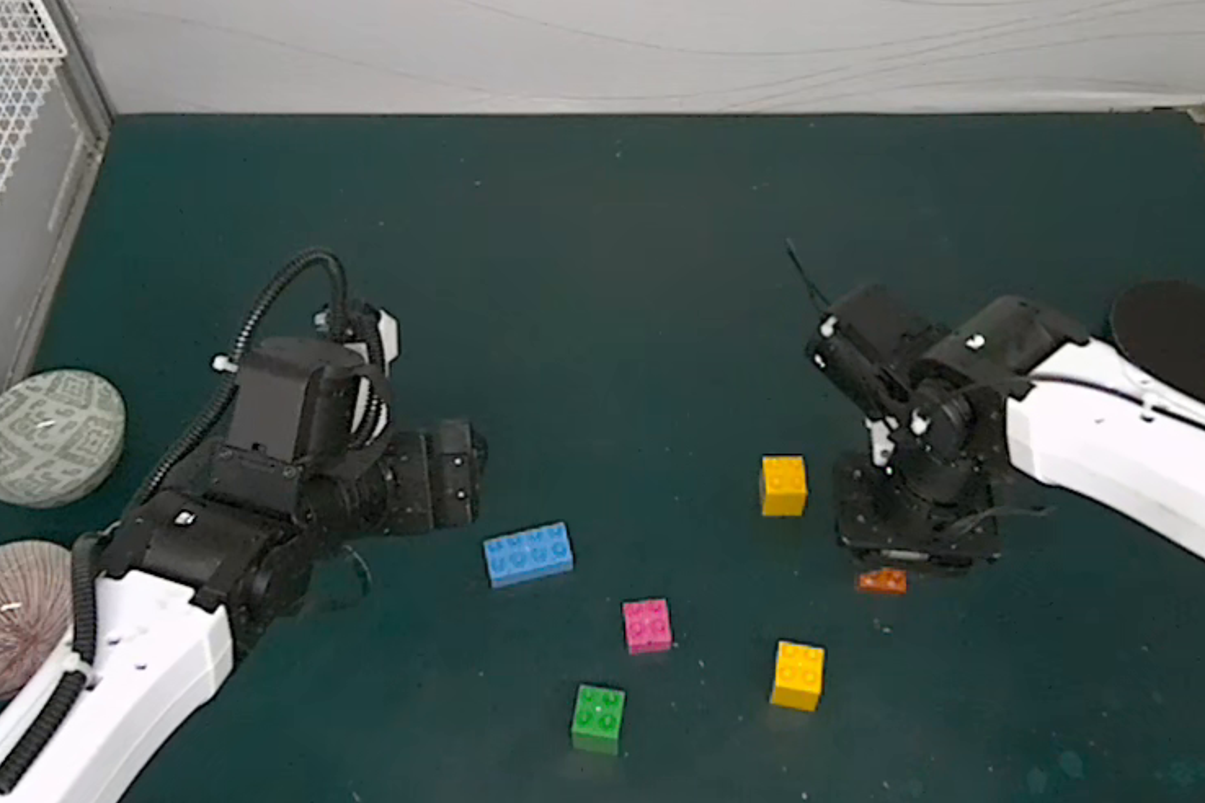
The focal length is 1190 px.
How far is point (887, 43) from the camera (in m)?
1.21
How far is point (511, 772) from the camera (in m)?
0.84
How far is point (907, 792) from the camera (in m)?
0.82
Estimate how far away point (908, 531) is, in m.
0.73
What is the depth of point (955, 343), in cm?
62.5
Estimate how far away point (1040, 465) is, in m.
0.59
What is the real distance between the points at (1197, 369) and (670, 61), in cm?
56.2
